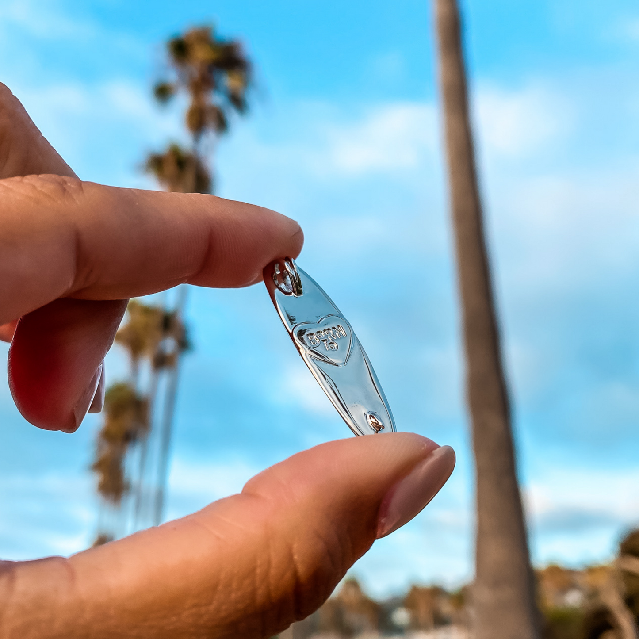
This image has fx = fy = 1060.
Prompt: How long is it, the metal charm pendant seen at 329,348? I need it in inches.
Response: 1.3 in

